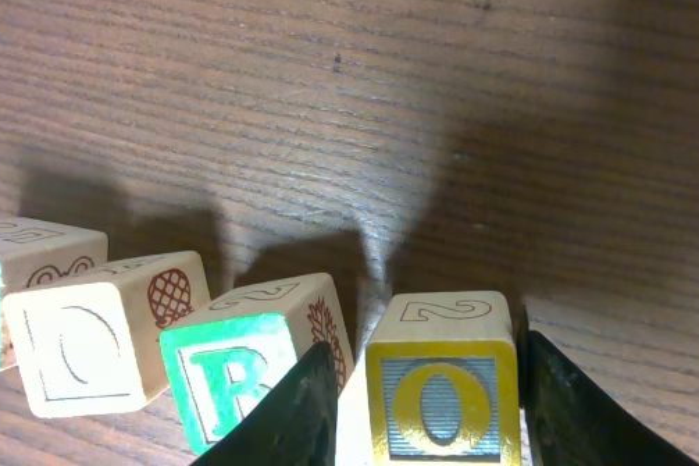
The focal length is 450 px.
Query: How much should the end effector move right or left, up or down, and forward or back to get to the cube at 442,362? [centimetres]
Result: 0.5 to the right, 1.0 up, 0.6 back
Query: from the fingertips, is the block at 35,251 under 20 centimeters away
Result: yes
